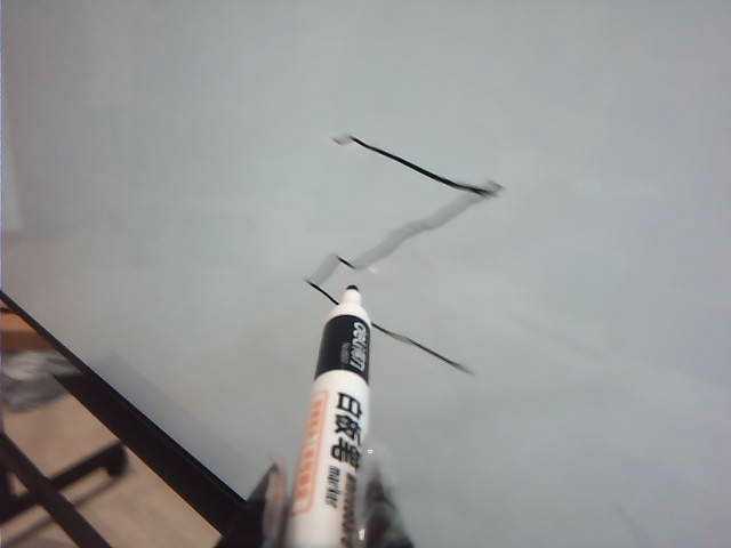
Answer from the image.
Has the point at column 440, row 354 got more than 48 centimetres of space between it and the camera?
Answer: No
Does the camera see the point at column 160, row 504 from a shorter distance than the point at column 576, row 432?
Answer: No
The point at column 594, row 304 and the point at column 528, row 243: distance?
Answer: 4.4 centimetres
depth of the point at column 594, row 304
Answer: 25.7 centimetres
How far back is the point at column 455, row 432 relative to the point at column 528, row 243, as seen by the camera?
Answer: 5.6 centimetres
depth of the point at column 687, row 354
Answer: 23.7 centimetres
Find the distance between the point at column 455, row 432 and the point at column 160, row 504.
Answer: 34.2 centimetres
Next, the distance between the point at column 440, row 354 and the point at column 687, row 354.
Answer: 13.1 centimetres
